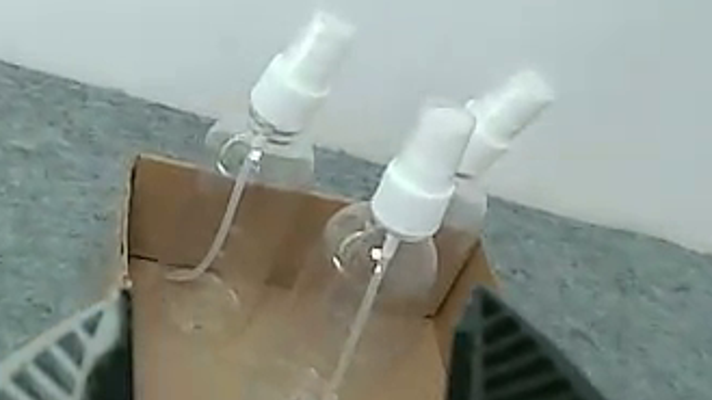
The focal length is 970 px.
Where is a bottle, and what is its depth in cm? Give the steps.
Location: (260, 150)
Endpoints: (199, 334), (304, 29)
Span in the image = sqrt((304 - 199)^2 + (334 - 29)^2) = 323 px
Real span ≈ 11.7 cm
Distance from the camera = focal length * real span / span in the image = 970 * 11.7 / 323 = 35.1 cm
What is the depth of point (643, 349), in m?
0.410
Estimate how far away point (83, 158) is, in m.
0.398
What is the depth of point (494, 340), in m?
0.115
